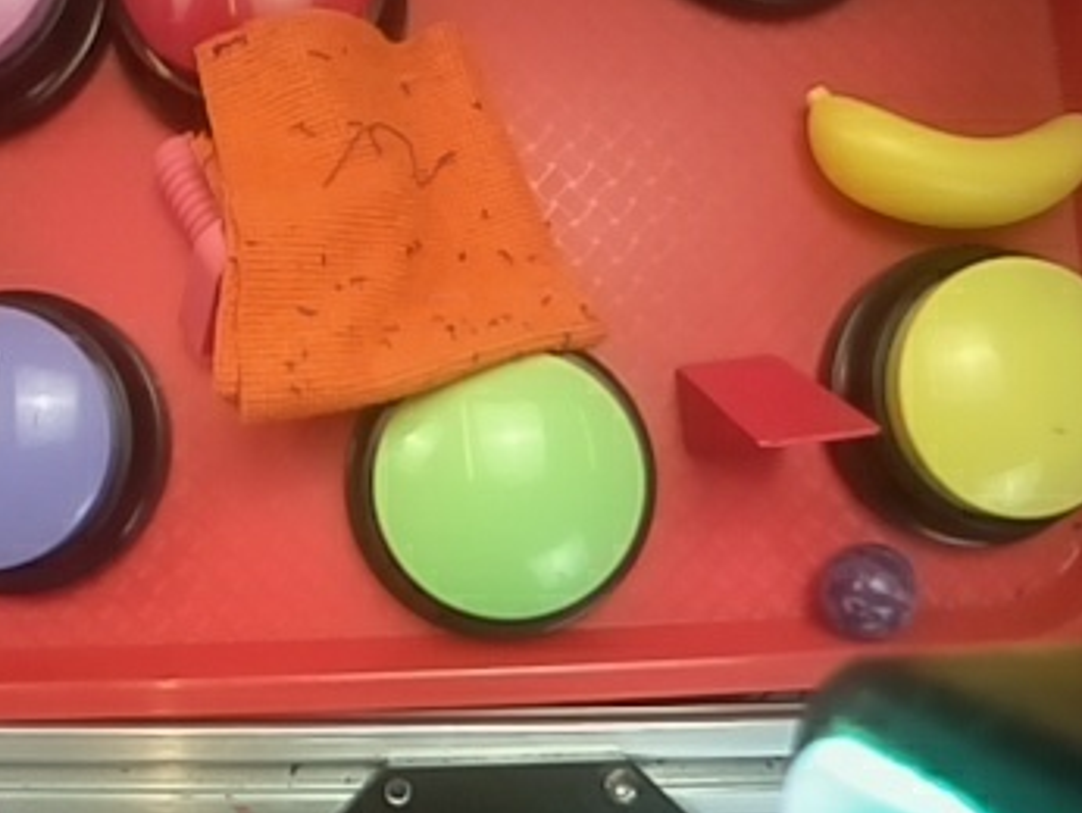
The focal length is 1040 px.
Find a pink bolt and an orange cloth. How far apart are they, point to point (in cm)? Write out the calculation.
Pink bolt: at (195, 232), depth ≈ 27.7 cm
Orange cloth: at (389, 211), depth ≈ 26.0 cm
Difference in the image plane ≈ 5.3 cm
Depth difference = 27.7 - 26.0 = 1.7 cm
Total distance = √(difference in the image plane² + depth difference²) = √(5.3² + 1.7²) = 5.6 cm
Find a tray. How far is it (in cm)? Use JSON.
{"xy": [495, 636], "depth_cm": 27.8}
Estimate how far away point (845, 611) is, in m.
0.281
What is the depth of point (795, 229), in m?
0.300
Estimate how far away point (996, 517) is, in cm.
27.0
